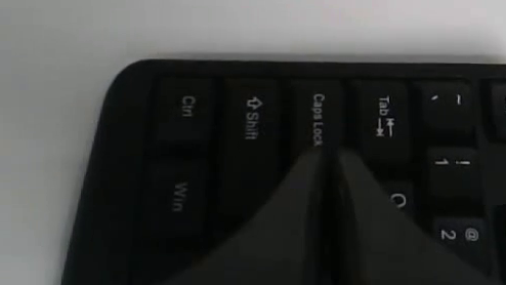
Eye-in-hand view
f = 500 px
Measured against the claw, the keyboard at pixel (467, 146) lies right.
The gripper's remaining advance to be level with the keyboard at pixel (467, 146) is 2.8 centimetres.
